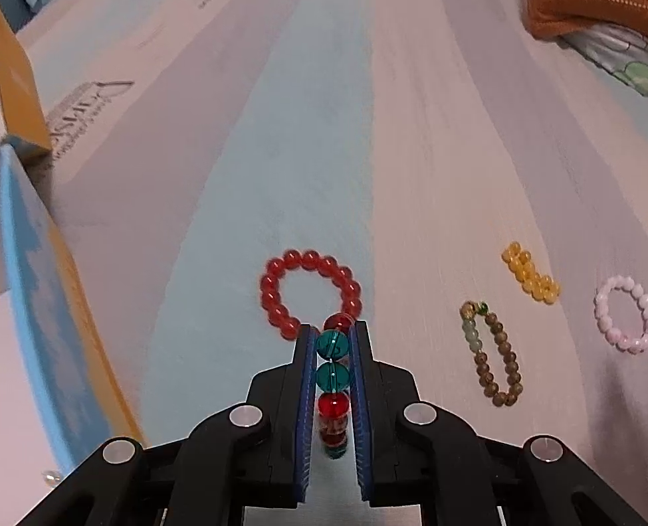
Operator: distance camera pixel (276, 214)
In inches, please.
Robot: ~13 in
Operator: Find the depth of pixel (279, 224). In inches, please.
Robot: ~13 in
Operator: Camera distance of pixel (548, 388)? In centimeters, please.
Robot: ~24 cm
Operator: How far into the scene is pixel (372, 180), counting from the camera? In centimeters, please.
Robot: ~36 cm
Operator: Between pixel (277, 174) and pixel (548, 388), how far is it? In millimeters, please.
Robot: ~282 mm
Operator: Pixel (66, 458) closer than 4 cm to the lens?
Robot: no
